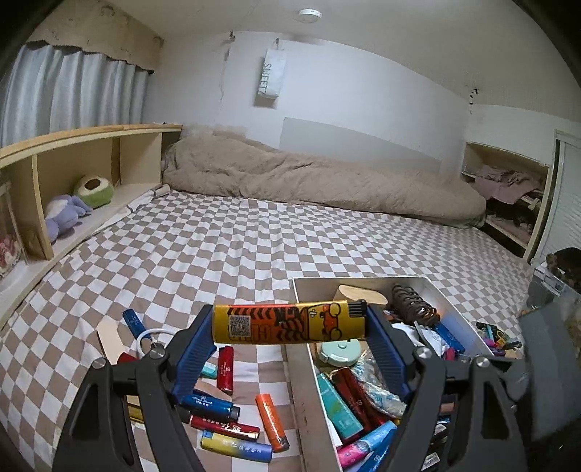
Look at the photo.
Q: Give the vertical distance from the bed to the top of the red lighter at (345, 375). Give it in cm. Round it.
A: Approximately 9 centimetres
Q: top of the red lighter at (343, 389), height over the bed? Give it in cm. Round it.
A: Approximately 9 centimetres
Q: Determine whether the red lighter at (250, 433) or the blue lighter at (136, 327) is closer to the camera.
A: The red lighter
